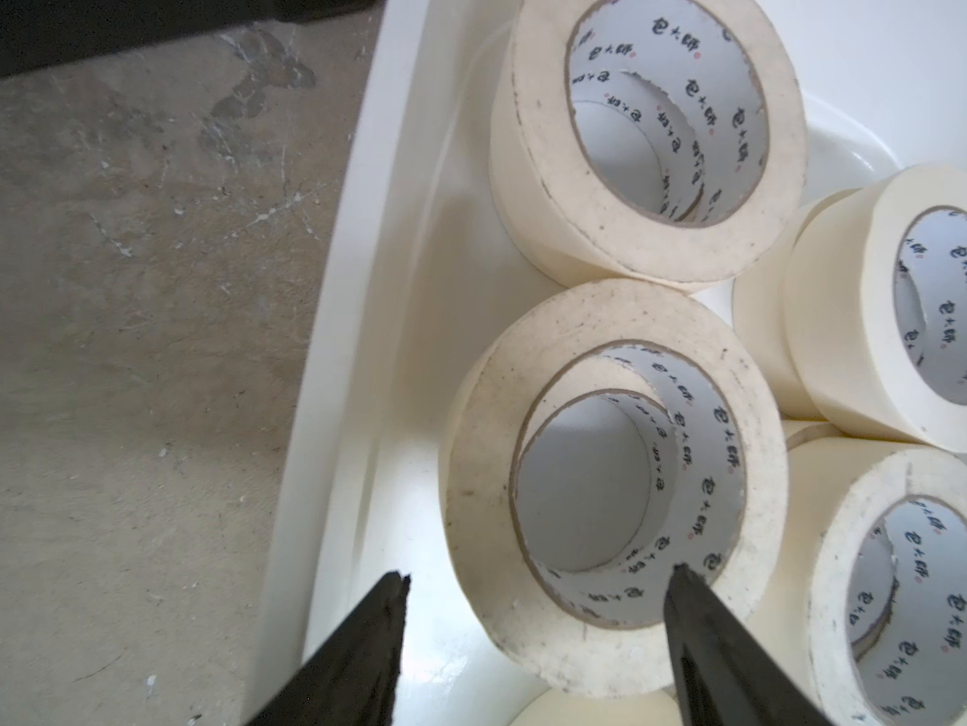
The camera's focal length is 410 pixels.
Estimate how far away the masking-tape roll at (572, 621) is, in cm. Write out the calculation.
Actual size ≈ 11.4 cm
Edge pixels: (472, 607), (753, 363)
Size in the image = √((753 - 472)² + (607 - 363)²) = 372 px
Depth = focal length × actual size / size in the image = 410 × 11.4 / 372 = 12.6 cm
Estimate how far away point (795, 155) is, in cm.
15.5
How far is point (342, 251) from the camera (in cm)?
9.2
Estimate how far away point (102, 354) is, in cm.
15.2
